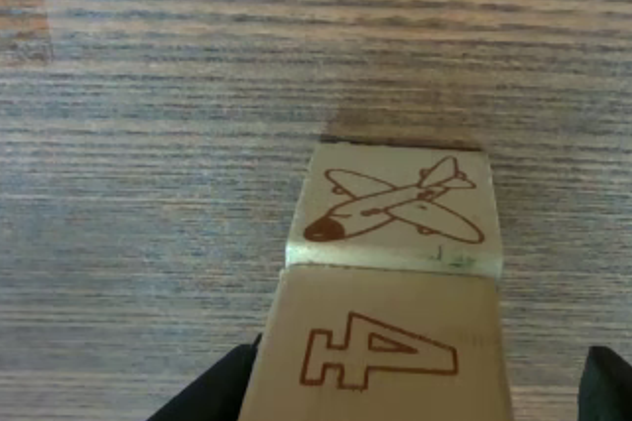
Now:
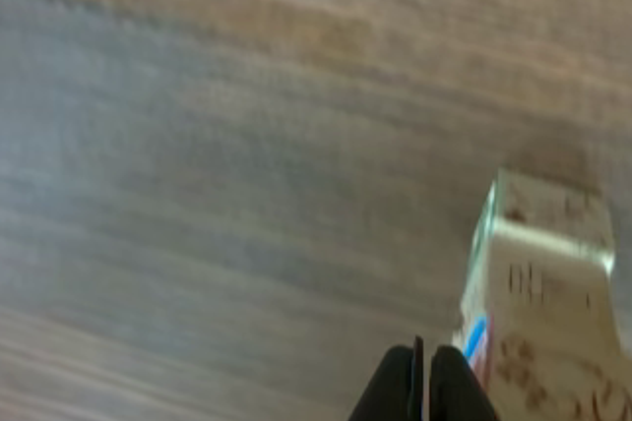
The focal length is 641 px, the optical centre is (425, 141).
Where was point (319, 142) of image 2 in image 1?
[41, 167]
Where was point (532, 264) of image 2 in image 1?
[353, 317]
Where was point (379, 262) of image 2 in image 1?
[200, 313]
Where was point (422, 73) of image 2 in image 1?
[145, 24]
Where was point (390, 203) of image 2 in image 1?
[181, 230]
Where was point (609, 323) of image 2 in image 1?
[492, 400]
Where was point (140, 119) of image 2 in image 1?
out of view
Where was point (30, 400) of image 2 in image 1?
out of view
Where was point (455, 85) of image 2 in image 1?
[204, 30]
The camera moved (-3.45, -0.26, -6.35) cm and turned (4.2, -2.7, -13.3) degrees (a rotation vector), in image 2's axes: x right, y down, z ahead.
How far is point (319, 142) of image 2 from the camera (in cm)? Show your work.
In image 1: (41, 167)
Lens distortion: small
Without the rotation = (41, 167) rotated by (-4.2, 2.7, 13.3) degrees = (79, 129)
Shift in x = 79 - 319 = -240 px
Pixels from centre = 79 - 425 = -346 px
Depth = (focal length · move right - pixels from centre · move ahead) / shift = (641 · (-3.45) - (-346) · (-6.35)) / (-240) = (-2211.45 - 2197.1) / (-240) = -4408.55 / (-240) = 18.4 cm
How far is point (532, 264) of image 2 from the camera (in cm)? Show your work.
In image 1: (353, 317)
Lens distortion: small
Without the rotation = (353, 317) rotated by (-4.2, 2.7, 13.3) degrees = (337, 349)
Shift in x = 337 - 532 = -195 px
Pixels from centre = 337 - 425 = -88 px
Depth = (focal length · move right - pixels from centre · move ahead) / shift = (641 · (-3.45) - (-88) · (-6.35)) / (-195) = (-2211.45 - 558.8) / (-195) = -2770.25 / (-195) = 14.2 cm
